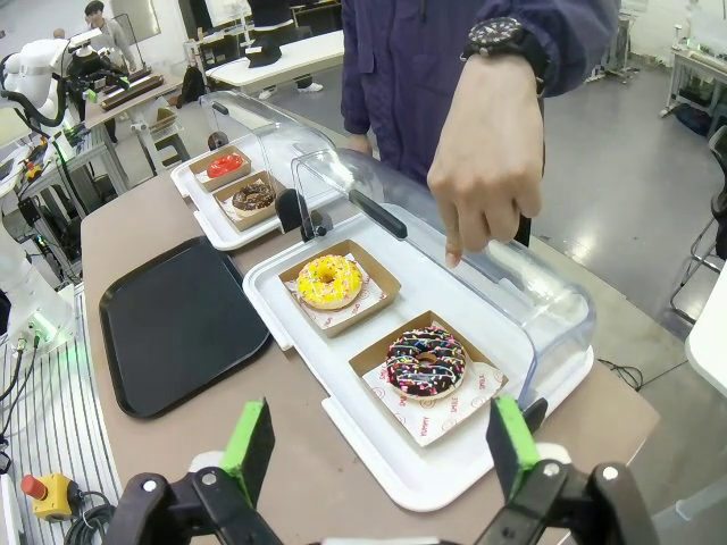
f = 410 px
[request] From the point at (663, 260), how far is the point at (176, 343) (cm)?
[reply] about 208 centimeters
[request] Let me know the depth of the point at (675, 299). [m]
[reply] about 1.45 meters
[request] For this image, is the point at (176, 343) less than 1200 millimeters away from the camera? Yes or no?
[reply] yes
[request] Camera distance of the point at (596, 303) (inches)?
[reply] about 59 inches
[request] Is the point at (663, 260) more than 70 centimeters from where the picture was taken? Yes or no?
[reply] yes
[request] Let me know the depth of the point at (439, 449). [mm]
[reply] about 416 millimeters
